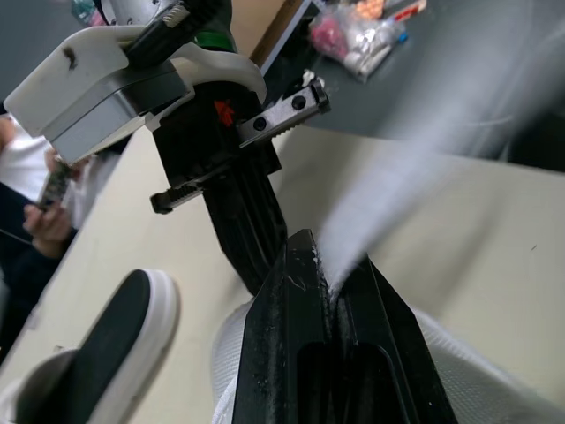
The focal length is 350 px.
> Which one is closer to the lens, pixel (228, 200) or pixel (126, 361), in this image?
Pixel (228, 200).
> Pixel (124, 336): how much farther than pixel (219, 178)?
11.0 cm.
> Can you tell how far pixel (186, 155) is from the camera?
15.5 cm.
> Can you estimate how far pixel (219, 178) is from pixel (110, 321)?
21.5 cm.
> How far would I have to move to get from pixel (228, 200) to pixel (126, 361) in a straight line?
17.8 cm.
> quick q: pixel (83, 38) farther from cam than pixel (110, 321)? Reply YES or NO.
NO.
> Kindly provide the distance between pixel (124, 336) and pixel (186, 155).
18.9 cm.
